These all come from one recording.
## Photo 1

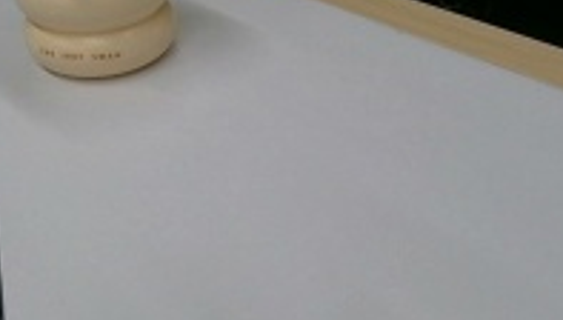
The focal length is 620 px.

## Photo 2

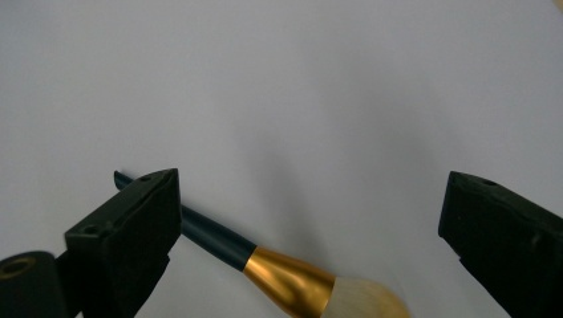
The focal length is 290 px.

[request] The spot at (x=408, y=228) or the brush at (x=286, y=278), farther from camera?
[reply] It would be the spot at (x=408, y=228).
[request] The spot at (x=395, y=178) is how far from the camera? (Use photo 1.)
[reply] Roughly 32.5 cm.
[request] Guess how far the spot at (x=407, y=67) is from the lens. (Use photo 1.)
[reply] 41.2 cm or so.
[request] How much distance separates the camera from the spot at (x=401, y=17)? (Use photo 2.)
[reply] About 21.9 cm from the camera.
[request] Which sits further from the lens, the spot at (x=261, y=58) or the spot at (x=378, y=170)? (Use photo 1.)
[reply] Probably the spot at (x=261, y=58).
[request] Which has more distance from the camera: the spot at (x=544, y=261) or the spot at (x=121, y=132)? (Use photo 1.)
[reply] I think the spot at (x=121, y=132).
